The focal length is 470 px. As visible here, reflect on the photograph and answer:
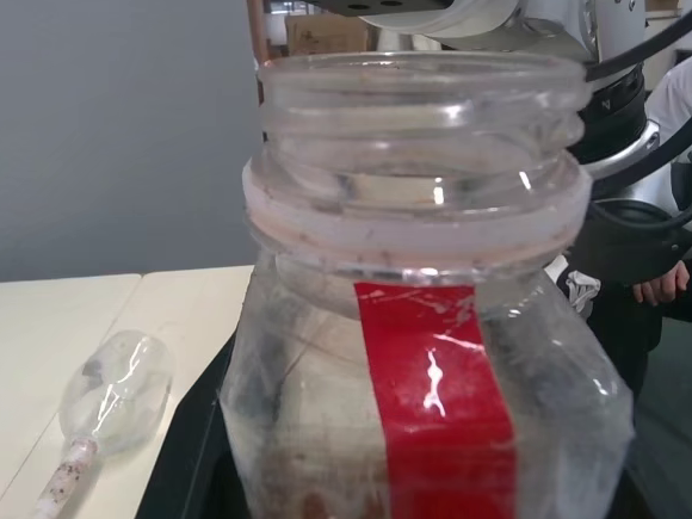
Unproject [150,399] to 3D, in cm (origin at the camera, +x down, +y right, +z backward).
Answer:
(10.4, -14.5, -34.1)

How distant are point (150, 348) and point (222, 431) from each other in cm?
33.8

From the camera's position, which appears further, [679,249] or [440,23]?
[679,249]

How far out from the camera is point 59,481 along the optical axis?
269 mm

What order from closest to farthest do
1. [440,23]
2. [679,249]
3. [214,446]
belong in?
[214,446], [440,23], [679,249]

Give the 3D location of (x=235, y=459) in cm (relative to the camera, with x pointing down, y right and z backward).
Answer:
(2.6, -1.4, -6.0)

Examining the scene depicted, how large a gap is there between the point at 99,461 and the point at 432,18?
1.152 ft

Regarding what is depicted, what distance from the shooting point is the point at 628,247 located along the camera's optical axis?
24.9 centimetres

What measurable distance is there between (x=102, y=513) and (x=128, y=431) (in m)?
0.052

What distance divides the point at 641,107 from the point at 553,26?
0.283ft

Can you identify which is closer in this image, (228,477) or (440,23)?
(228,477)

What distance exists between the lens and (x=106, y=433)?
1.006 ft

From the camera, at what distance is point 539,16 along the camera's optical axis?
16.6 centimetres

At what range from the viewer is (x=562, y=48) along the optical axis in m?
0.188

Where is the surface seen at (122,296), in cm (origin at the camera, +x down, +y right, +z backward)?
(4.5, -27.2, -55.9)

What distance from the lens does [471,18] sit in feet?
0.520

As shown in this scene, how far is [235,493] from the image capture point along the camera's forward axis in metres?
0.061

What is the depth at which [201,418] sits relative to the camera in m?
0.062

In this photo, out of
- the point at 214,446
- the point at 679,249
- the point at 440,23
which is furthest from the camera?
the point at 679,249

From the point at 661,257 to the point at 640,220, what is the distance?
0.93 inches

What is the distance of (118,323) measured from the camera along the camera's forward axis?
0.501 meters

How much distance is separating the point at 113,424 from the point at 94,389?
0.028 meters

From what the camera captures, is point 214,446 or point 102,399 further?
point 102,399
